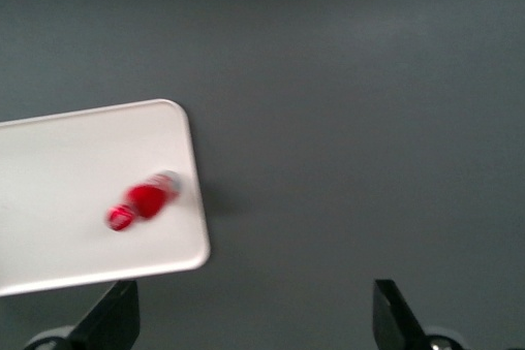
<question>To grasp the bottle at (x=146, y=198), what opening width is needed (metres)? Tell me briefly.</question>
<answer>The width across the bottle at (x=146, y=198) works out to 0.047 m.</answer>
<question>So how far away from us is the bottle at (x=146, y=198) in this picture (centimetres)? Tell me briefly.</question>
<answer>Looking through the camera, the bottle at (x=146, y=198) is about 50.6 cm away.</answer>
